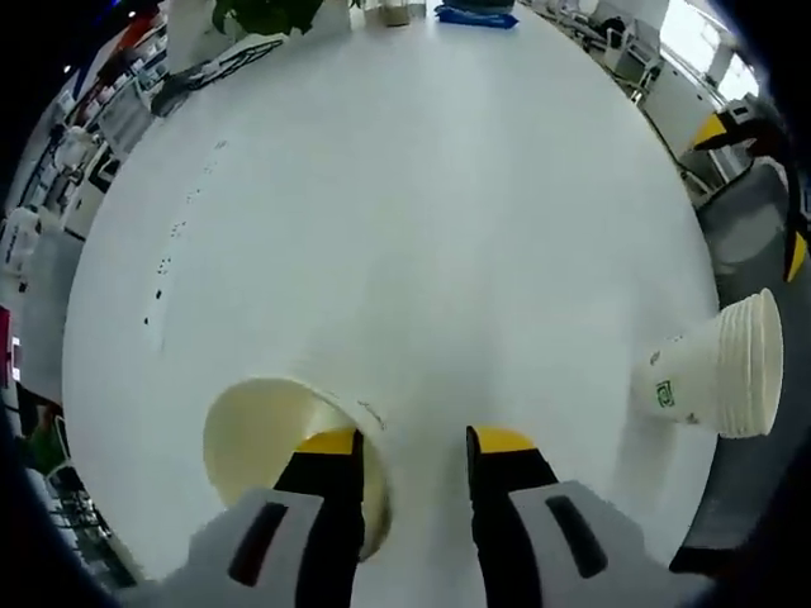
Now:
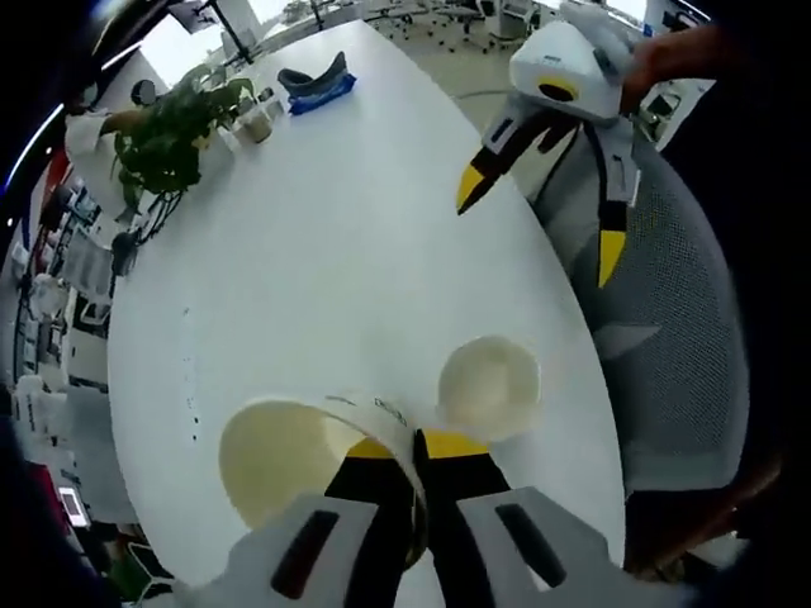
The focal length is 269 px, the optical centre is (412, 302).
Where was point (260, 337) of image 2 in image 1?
[333, 189]
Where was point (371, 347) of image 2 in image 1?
[546, 268]
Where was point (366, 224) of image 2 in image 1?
[545, 126]
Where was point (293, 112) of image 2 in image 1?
[440, 17]
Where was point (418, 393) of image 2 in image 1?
[596, 365]
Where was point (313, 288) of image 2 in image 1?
[460, 154]
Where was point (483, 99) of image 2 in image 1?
hidden
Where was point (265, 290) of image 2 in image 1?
[369, 134]
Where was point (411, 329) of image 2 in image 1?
[601, 268]
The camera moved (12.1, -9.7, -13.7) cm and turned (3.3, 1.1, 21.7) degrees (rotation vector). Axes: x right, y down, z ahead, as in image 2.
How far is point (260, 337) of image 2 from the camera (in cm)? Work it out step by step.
Same point in image 1: (333, 189)
Lens distortion: too large to triangulate
Depth ≈ 33.0 cm
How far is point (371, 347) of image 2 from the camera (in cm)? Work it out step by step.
Same point in image 1: (546, 268)
Lens distortion: too large to triangulate
Depth ≈ 30.5 cm
